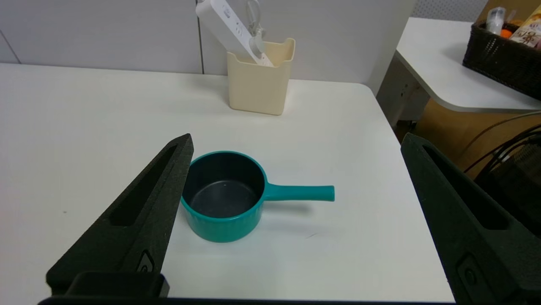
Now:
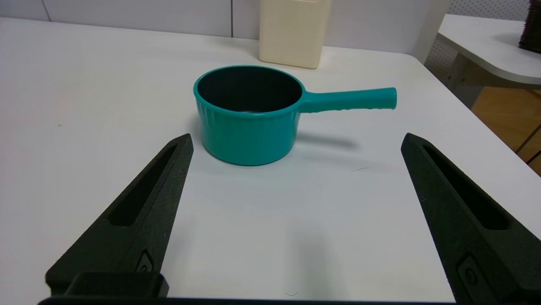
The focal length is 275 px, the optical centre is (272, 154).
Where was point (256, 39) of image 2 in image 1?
[226, 76]
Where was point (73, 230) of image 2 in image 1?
out of view
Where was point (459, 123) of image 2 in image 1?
[395, 173]
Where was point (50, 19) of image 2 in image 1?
[18, 61]
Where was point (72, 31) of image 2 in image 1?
[44, 77]
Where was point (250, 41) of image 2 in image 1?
[221, 79]
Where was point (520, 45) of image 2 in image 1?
[463, 64]
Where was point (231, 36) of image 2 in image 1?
[202, 73]
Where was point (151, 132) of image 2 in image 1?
hidden
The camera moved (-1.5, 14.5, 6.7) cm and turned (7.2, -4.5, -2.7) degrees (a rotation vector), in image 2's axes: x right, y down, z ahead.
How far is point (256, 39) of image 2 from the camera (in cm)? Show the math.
In image 1: (226, 76)
Lens distortion: small
Without the rotation = (226, 76) rotated by (-7.2, 4.5, 2.7) degrees = (252, 111)
Disparity in y = 111 - 39 = 72 px
Pixels from centre = 111 - 154 = -43 px
Depth = (focal length * move down - pixels from centre * move ahead) / disparity = (275 * 14.5 - (-43) * 6.7) / 72 = (3987.5 - (-288.1)) / 72 = 4275.6 / 72 = 59.4 cm
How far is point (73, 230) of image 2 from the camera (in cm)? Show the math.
In image 1: out of view, so can't triangulate
Depth ~ 20.9 cm
